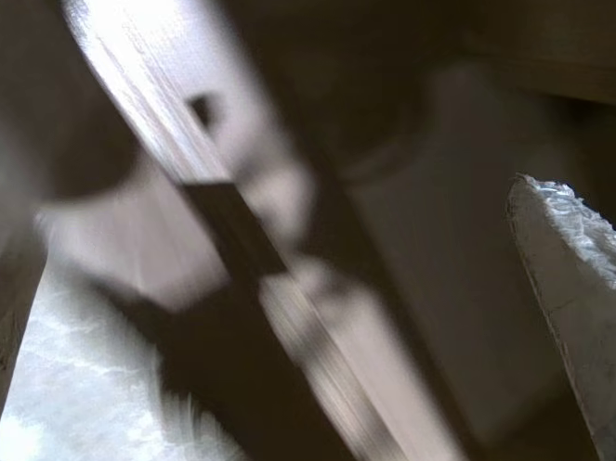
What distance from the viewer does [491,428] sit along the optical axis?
44.8 cm

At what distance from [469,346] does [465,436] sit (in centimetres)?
7.3

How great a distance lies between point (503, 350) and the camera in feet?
1.403

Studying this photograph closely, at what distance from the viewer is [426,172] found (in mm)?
365

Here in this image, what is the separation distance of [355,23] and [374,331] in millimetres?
183

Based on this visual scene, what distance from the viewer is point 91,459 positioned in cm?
60.3

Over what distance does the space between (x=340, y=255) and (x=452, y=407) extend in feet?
0.495

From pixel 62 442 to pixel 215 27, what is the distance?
47.2 centimetres

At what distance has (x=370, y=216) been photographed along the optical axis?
358mm

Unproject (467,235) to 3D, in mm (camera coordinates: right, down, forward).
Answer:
(97, 3, 388)

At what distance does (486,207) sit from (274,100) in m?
0.156

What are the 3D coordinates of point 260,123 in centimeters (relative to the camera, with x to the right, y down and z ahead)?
(-2.6, -5.7, 31.8)

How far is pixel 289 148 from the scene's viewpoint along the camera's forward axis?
0.328m

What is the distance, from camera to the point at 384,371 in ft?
1.293

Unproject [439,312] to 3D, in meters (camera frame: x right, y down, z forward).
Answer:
(0.082, 0.052, 0.395)

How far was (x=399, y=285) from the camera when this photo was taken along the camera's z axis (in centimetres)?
37.8

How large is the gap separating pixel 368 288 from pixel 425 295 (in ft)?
0.133

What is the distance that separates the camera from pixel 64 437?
0.582 m
